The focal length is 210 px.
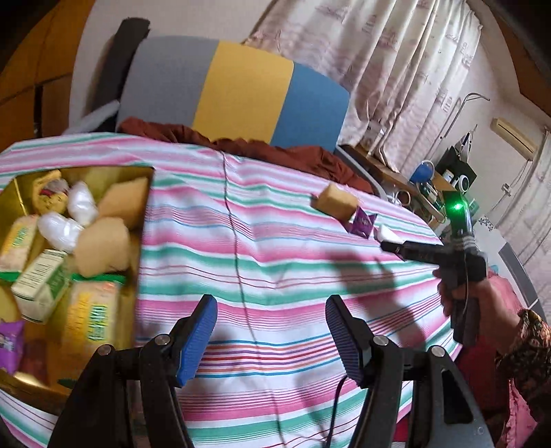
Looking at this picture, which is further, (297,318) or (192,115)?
(192,115)

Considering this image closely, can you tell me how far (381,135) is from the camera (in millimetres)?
1109

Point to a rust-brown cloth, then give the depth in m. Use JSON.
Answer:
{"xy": [241, 141], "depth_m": 0.456}

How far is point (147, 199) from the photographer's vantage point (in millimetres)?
188

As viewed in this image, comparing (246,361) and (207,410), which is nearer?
(207,410)

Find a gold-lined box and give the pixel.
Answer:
(146, 207)

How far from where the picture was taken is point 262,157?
0.47 metres

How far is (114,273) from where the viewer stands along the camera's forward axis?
150mm

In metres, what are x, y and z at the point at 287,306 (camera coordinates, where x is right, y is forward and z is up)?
(0.018, 0.218, -0.070)

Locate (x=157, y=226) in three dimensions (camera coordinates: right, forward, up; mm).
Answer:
(-134, 226, 17)

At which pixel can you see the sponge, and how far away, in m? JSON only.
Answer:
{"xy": [335, 203], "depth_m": 0.381}

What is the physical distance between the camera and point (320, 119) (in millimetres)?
915

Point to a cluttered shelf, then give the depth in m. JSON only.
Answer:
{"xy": [435, 179], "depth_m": 1.693}

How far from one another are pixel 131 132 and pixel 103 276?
15.84 inches

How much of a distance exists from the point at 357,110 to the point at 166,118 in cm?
108.8

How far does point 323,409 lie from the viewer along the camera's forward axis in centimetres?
14.1

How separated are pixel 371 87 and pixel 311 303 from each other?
129.2 cm

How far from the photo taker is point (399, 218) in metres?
0.60

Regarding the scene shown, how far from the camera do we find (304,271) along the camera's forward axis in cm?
26.2

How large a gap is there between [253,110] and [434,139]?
1.61 m

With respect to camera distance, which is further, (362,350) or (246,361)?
(246,361)
